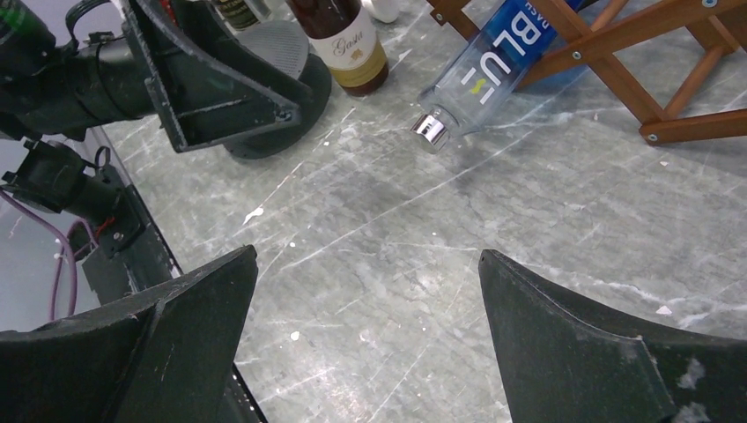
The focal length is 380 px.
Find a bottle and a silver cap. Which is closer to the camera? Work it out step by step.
Bottle: at (333, 19), depth ≈ 41.7 cm
Silver cap: at (429, 128), depth ≈ 35.1 cm
Compare the depths: 35.1 < 41.7
Closer to the camera: silver cap
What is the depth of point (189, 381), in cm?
9.9
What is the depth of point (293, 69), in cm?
49.2
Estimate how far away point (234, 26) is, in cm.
64.3
